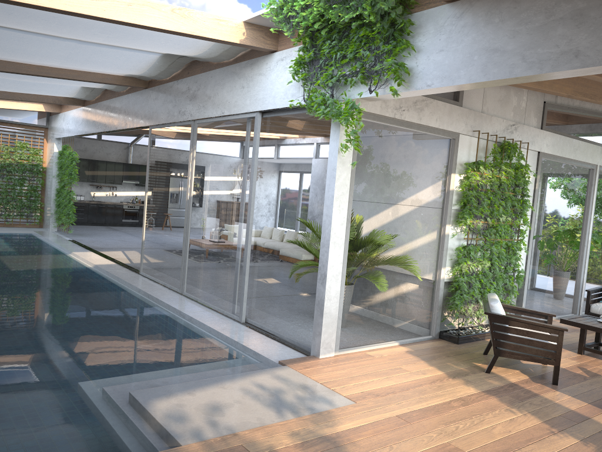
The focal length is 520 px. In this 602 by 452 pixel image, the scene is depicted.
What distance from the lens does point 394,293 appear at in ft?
20.5

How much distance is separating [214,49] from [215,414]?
15.7 ft

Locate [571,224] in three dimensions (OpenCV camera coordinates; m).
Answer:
(4.54, -0.02, 8.75)

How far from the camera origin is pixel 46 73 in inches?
339

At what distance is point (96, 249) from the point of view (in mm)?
12398

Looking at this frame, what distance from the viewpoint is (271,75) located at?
6.39 meters

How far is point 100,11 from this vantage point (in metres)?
5.07

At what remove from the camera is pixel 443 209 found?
6.64 meters

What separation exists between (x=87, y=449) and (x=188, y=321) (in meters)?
3.44

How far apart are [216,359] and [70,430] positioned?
1939 millimetres

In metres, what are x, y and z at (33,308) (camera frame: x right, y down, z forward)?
(-3.52, 1.09, 6.86)

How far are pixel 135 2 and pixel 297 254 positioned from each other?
3.15m

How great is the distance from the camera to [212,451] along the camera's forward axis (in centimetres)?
339

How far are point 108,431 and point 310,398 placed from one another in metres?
1.61

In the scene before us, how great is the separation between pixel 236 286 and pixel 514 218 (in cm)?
401

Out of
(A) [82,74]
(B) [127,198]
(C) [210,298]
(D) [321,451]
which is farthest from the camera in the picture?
(B) [127,198]

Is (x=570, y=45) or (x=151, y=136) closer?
(x=570, y=45)

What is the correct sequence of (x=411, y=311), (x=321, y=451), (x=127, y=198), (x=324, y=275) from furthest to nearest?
(x=127, y=198) > (x=411, y=311) > (x=324, y=275) > (x=321, y=451)

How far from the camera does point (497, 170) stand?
6892 millimetres

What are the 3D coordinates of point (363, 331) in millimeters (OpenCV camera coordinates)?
(717, 1209, 5974)

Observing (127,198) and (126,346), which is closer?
(126,346)

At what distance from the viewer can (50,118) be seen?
52.0ft

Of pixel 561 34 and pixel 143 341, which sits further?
pixel 143 341
